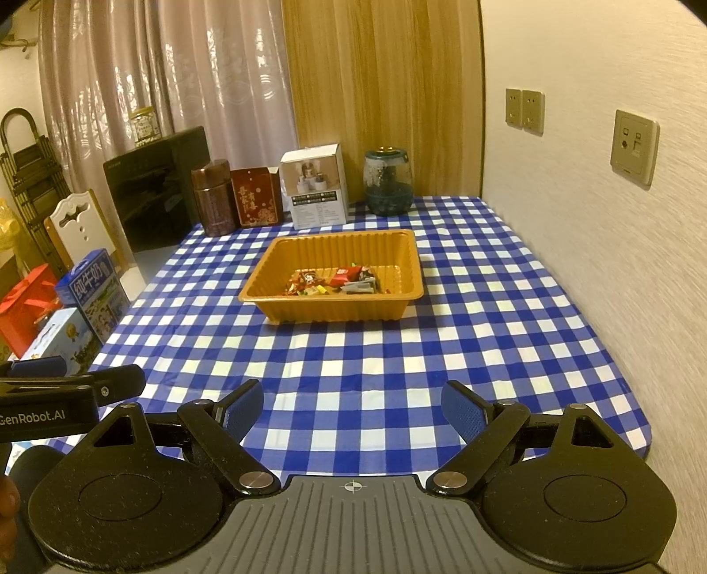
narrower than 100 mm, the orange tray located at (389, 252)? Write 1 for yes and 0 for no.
0
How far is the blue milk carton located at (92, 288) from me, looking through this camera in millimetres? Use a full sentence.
Judging by eye, the blue milk carton located at (92, 288) is 836 mm from the camera.
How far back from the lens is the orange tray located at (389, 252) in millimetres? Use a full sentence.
The orange tray located at (389, 252) is at a depth of 614 mm.
